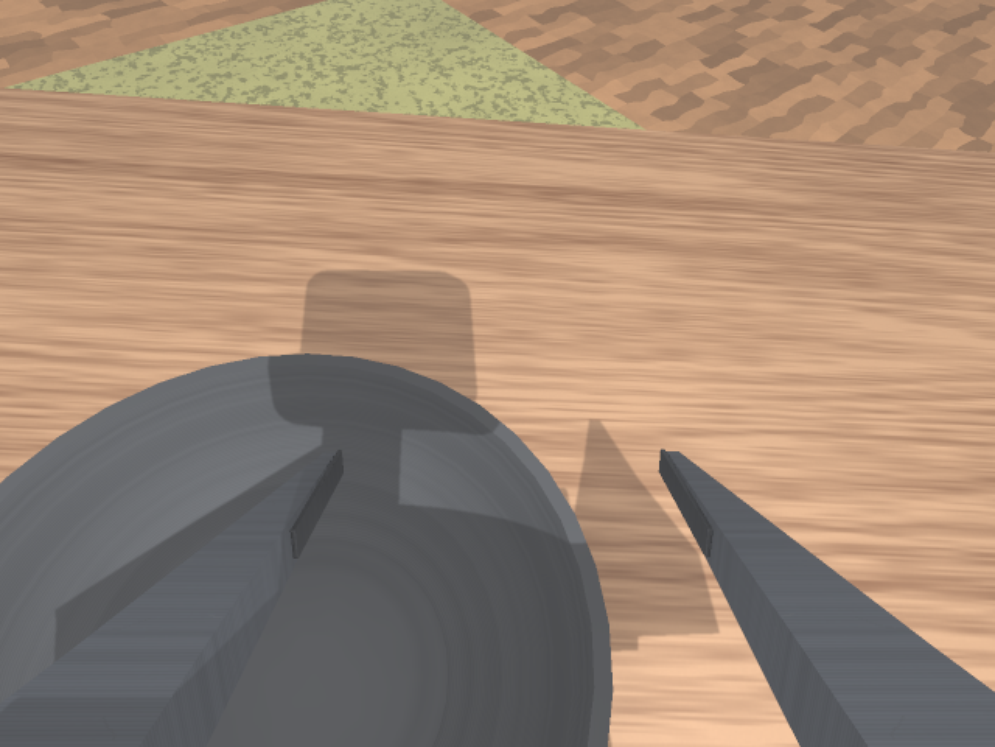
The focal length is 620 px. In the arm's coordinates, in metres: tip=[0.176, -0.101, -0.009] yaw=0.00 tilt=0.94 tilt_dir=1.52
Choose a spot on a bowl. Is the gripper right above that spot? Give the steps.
Bowl: at (384, 585)
Spot straight below the gripper: (498, 484)
Offset right in the image ≈ -0.025 m
Offset up in the image ≈ -0.013 m
Image right, in the arm's axes = (cos(yaw), sin(yaw)) = (cos(0.00), sin(0.00)) = (1.000, 0.000)
Image up, in the arm's axes = (-sin(yaw), cos(yaw)) = (0.000, 1.000)
Move = offset right · image right + offset up · image up = -0.025 · (1.000, 0.000) + (-0.013) · (0.000, 1.000) = (-0.025, -0.013) m
New position = tip + move = (0.176, -0.101) + (-0.025, -0.013) = (0.151, -0.114) m
Length of the move = √((-0.025)² + (-0.013)²) = 0.028 m
Lined up (within 0.02 m)? 0.028 ≥ 0.02, so no
